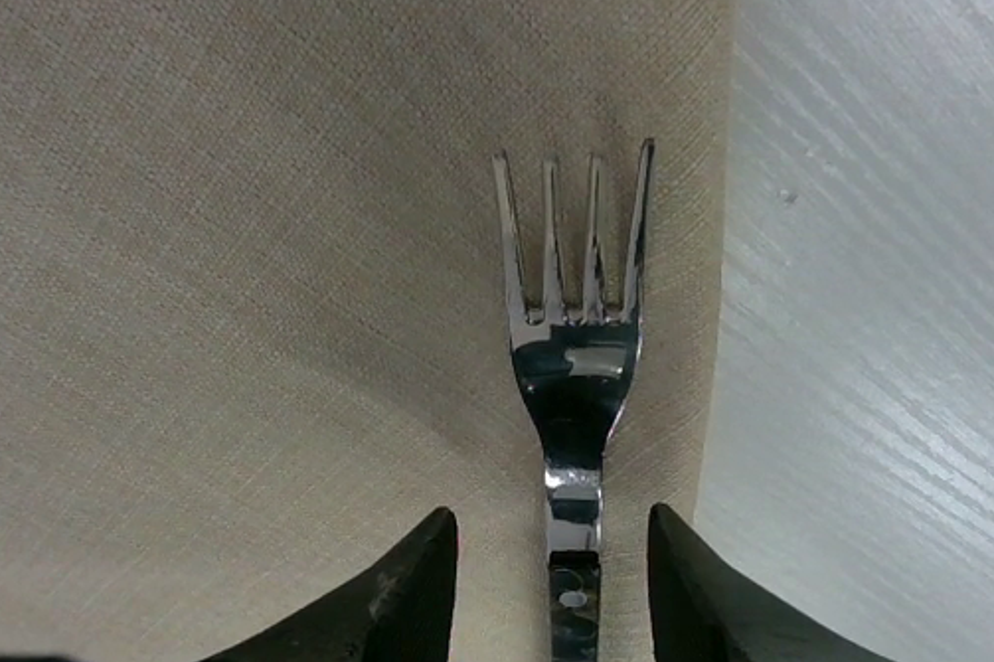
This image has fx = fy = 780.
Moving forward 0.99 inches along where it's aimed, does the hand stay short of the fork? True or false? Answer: false
